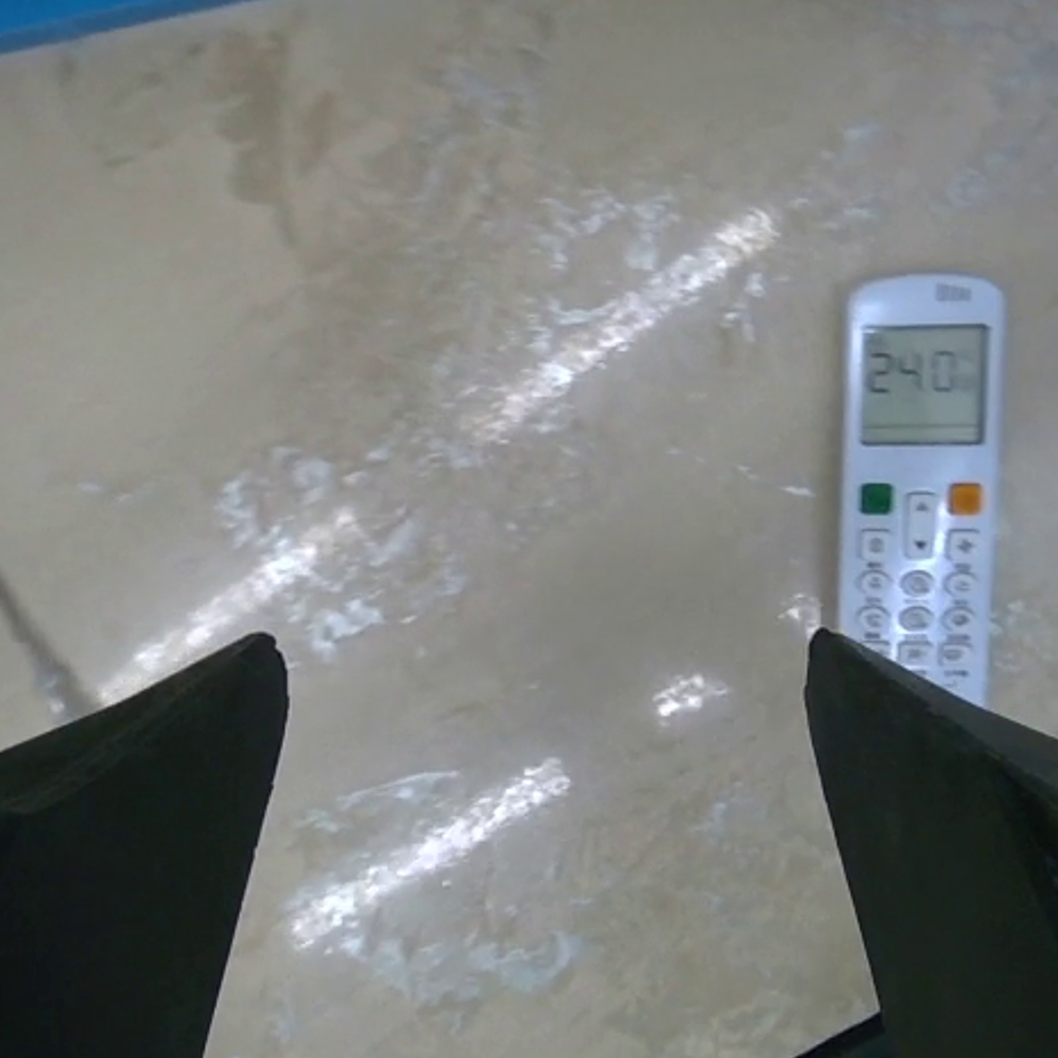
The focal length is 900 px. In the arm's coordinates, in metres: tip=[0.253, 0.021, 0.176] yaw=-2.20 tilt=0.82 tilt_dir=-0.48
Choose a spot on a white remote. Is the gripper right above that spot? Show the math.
White remote: pixel (926, 334)
Spot straight below the gripper: (627, 566)
Gap right in the image ≈ 0.092 m
Gap up in the image ≈ 0.073 m
Image right, in the arm's axes = (cos(yaw), sin(yaw)) = (cos(-2.20), sin(-2.20)) = (-0.589, -0.808)
Image up, in the arm's axes = (-sin(yaw), cos(yaw)) = (0.808, -0.589)
Move = gap right × image right + gap up × image up = 0.092 × (-0.589, -0.808) + 0.073 × (0.808, -0.589) = (0.005, -0.117) m
Target = tip + move = (0.253, 0.021) + (0.005, -0.117) = (0.258, -0.096) m
Length of the move = √(0.005² + (-0.117)²) = 0.117 m
Lined up (within 0.02 m)? 0.117 ≥ 0.02, so no
